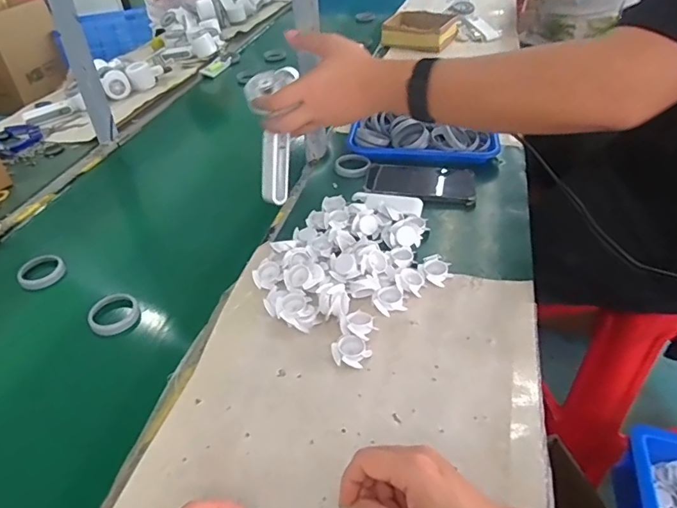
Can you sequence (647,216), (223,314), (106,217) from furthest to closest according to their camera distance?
(106,217) > (647,216) > (223,314)

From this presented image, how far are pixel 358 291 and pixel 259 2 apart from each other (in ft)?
4.609

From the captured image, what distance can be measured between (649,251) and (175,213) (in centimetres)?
89.9

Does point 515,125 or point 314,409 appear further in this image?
point 515,125

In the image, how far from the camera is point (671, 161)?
0.671m

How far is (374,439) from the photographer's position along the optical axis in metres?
0.439

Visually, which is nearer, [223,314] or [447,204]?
[223,314]

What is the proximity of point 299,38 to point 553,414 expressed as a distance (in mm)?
883

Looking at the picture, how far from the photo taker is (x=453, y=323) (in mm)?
544

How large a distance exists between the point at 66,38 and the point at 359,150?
541mm

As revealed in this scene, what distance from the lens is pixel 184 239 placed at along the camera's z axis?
1123mm

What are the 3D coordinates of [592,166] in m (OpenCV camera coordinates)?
(0.352, -0.123, 0.703)

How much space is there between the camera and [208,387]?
47.8 centimetres

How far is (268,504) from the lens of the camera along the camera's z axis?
0.399 meters

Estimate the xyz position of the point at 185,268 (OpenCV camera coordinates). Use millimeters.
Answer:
(-371, 36, 1137)

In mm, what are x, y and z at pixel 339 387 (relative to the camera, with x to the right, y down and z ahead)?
(-2, 131, 482)

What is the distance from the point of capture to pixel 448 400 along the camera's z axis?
18.48 inches

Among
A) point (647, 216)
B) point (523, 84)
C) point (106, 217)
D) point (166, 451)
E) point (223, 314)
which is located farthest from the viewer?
point (106, 217)

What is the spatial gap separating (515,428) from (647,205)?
421mm

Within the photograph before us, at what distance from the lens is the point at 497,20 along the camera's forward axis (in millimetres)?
1309

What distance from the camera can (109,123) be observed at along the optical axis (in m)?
0.882

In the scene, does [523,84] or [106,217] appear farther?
[106,217]

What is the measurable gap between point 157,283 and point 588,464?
95.6 cm
